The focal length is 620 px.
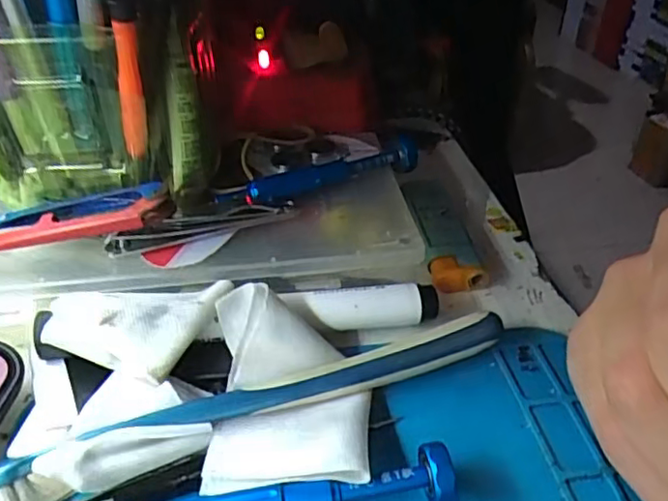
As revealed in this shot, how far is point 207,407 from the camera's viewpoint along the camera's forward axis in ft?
0.613

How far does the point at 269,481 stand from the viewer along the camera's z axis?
17.1cm

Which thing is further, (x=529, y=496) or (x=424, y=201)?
(x=424, y=201)

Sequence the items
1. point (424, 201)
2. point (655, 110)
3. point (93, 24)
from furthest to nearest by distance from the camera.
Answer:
point (655, 110) > point (424, 201) > point (93, 24)

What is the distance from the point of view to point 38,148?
0.229 m

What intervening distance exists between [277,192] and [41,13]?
0.339ft

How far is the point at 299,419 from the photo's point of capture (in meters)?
0.192

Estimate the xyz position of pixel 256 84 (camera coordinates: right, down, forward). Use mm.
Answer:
(-37, -79, 300)

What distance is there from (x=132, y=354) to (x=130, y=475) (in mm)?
39

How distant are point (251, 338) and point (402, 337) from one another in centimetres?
6.2

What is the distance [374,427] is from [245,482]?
0.046 meters

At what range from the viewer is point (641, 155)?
2004 mm

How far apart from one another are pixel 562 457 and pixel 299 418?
8.1cm

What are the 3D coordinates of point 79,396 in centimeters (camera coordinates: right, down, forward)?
(-8.0, 4.6, 19.5)

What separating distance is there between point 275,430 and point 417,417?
0.154 feet

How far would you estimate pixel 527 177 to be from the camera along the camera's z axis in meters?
2.070

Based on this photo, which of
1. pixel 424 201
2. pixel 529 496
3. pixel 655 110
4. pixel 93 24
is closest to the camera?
pixel 529 496

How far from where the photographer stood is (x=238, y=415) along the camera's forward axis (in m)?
0.190

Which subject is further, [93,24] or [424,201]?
[424,201]

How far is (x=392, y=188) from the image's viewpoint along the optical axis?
26.9 centimetres

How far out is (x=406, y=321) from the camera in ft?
0.760

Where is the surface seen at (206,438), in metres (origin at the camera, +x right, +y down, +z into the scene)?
(-0.038, 0.056, 0.184)

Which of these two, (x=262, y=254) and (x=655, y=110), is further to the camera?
(x=655, y=110)
